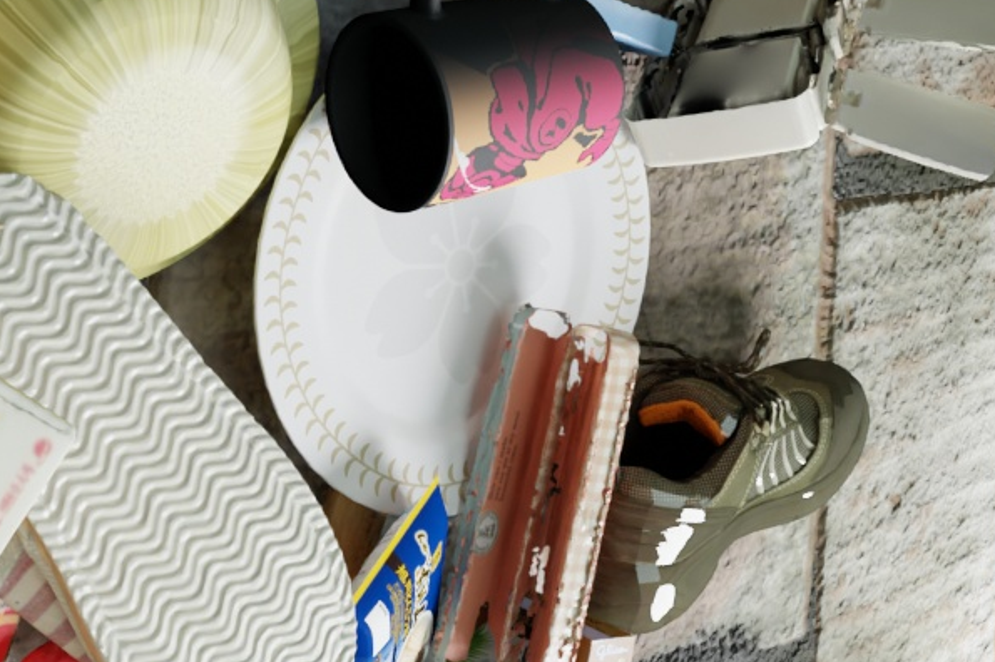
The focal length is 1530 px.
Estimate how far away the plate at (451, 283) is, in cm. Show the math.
Edge pixels: (322, 107), (322, 479)
Actual span across the line of sight ≈ 17.7 cm
Apparent span = 479 - 107 = 372 px
Depth = focal length * actual span / apparent span = 1530 * 17.7 / 372 = 72.8 cm
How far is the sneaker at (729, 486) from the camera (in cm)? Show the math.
Edge pixels: (675, 346), (616, 635)
Actual span across the line of sight ≈ 16.0 cm
Apparent span = sqrt((675 - 616)^2 + (635 - 346)^2) = 295 px
Depth = focal length * actual span / apparent span = 1530 * 16.0 / 295 = 83.0 cm
